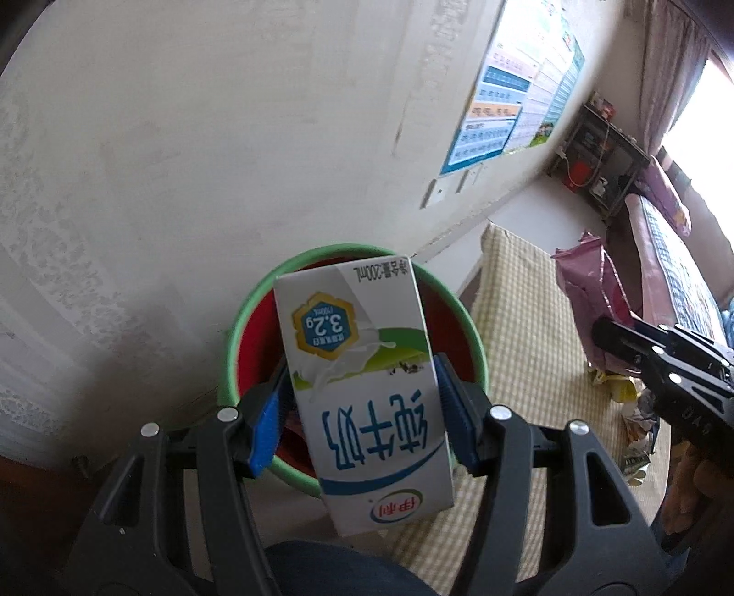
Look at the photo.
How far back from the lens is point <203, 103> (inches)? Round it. around 7 in
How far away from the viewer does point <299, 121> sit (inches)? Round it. around 10 in
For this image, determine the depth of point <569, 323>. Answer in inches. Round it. around 13 in
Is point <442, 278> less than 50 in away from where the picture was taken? yep
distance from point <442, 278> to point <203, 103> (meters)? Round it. around 0.90 m
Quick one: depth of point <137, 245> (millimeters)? around 216 mm
